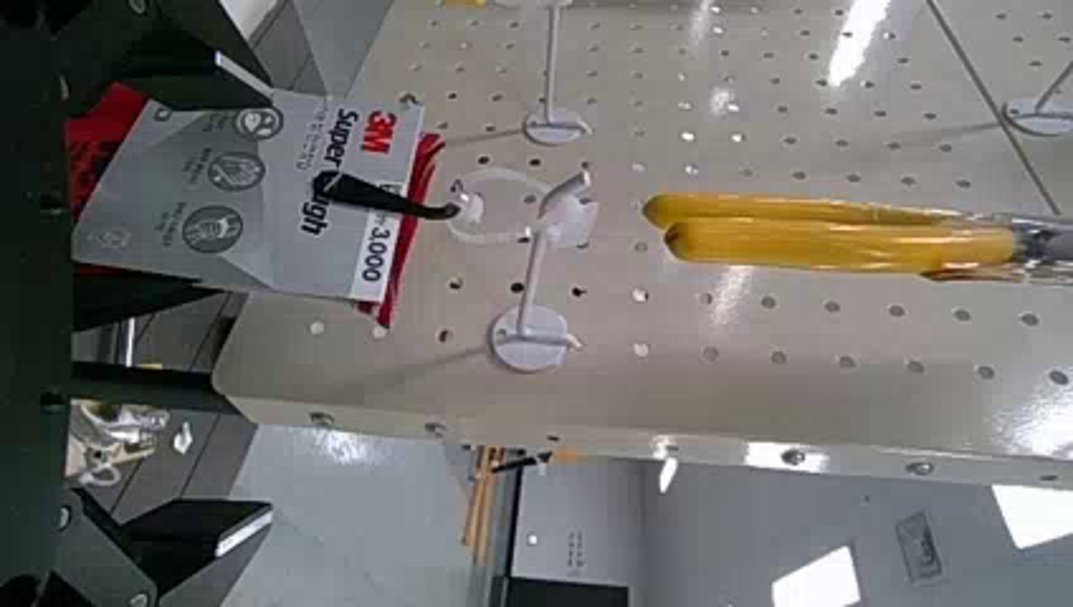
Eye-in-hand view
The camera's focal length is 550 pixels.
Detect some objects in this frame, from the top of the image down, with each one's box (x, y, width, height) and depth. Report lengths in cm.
1. white pegboard hook: [499, 0, 93, 147], 32.0 cm
2. white pegboard hook: [1002, 61, 71, 76], 31.7 cm
3. white pegboard hook: [488, 169, 109, 203], 23.6 cm
4. yellow handled pliers: [643, 192, 379, 84], 14.1 cm

